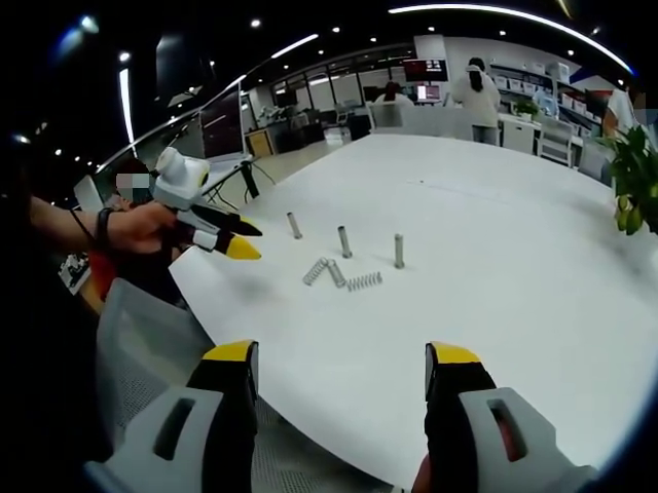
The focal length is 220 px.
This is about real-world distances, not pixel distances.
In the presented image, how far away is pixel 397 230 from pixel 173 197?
37.5 cm

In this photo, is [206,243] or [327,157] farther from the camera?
[327,157]

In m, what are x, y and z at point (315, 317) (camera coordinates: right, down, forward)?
(-0.031, 0.092, 0.288)

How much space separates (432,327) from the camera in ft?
0.785

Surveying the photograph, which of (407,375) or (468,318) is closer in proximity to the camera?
(407,375)

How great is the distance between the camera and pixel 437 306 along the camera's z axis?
259 millimetres

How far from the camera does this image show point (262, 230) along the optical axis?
0.502 meters

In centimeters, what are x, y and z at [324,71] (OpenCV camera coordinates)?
(-35.3, -478.9, 432.6)

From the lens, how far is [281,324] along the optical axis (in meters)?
0.289

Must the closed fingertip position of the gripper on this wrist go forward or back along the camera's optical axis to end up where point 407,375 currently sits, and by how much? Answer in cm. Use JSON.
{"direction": "forward", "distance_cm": 7.6}

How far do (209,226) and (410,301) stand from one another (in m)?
0.292

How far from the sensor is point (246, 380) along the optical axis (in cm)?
6.9

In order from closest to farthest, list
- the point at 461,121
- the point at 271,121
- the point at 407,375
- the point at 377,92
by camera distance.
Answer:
the point at 407,375 < the point at 461,121 < the point at 377,92 < the point at 271,121

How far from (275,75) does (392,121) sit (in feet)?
16.108

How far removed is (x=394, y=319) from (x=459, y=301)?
9.4 centimetres

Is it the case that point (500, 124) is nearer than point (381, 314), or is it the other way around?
point (381, 314)

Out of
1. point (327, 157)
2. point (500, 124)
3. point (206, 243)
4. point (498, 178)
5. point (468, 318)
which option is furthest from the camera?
point (500, 124)

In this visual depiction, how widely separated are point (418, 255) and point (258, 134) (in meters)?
5.290

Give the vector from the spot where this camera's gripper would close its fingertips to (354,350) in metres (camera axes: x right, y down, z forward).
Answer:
(0.016, 0.057, 0.114)

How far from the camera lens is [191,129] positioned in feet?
13.860

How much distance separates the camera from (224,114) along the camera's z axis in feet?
1.685

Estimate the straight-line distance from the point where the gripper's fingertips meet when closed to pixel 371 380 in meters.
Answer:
0.119

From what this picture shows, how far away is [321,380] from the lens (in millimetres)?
216

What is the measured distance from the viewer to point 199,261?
0.463 metres

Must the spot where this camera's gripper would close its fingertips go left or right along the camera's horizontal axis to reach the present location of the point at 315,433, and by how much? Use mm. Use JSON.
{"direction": "left", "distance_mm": 28}

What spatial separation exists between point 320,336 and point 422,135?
51.16 inches

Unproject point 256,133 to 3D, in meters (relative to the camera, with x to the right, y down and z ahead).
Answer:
(-1.926, -2.803, 4.365)
